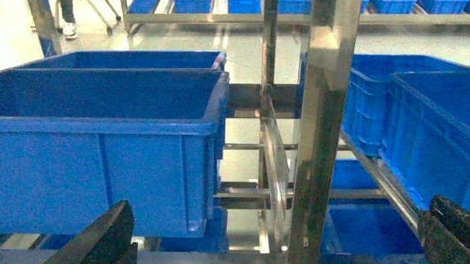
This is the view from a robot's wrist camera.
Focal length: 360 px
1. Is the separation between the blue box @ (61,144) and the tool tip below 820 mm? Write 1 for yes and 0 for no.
1
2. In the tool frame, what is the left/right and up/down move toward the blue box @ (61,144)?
left: 236 mm; down: 170 mm
